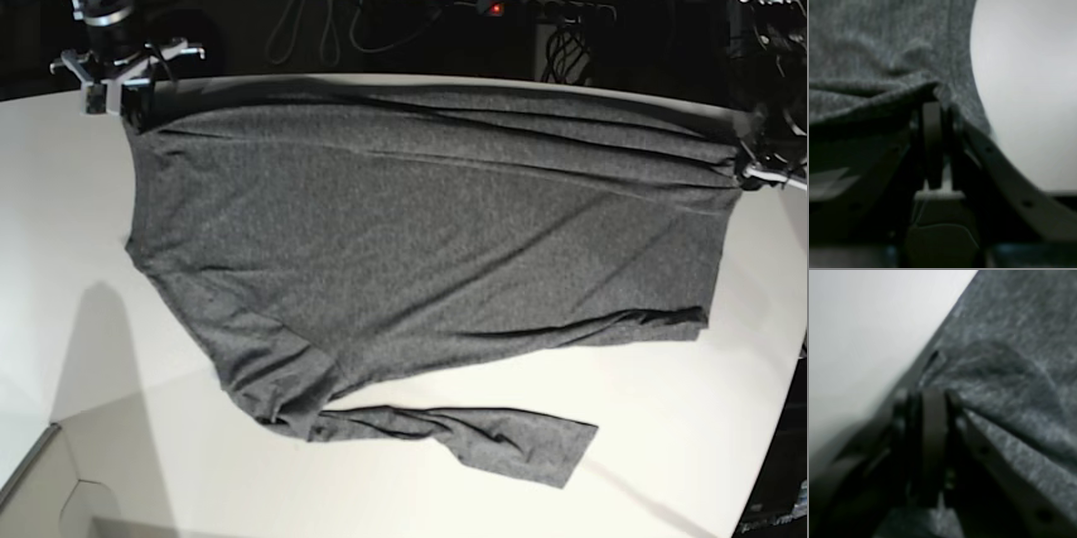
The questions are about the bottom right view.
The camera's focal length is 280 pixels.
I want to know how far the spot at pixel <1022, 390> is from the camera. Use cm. 15.0 centimetres, roughly.
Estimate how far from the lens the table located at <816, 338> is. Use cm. Looks like 13.0 centimetres.
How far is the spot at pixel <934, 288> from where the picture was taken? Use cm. The depth is 15.1 centimetres.
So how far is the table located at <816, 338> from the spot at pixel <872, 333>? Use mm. Estimated: 26 millimetres.
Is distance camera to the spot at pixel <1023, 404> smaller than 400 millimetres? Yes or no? yes
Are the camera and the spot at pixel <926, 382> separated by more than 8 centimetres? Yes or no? yes
